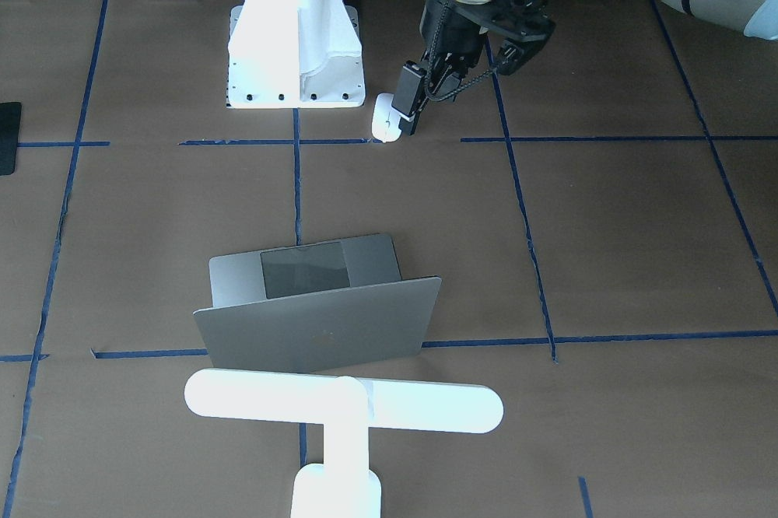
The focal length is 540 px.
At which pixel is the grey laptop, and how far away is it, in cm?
(335, 305), 66.5 cm
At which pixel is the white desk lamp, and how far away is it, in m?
(335, 507), 0.422 m
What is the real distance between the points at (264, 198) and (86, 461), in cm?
49.6
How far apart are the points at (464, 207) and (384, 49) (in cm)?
39.5
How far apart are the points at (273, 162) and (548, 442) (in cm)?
65.0
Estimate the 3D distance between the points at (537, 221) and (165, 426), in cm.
70.7
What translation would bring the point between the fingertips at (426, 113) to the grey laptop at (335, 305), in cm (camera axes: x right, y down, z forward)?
-11.9, 24.8, -3.5
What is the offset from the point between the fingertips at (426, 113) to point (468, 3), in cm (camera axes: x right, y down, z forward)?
1.7, -6.3, -15.5
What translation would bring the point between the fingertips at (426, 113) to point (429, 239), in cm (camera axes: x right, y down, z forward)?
4.3, 14.6, 22.5
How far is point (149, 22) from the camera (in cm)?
110.7
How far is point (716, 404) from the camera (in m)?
0.824
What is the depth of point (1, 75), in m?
1.029
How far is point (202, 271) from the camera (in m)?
0.883
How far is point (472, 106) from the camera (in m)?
1.058
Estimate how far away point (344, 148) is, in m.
1.001
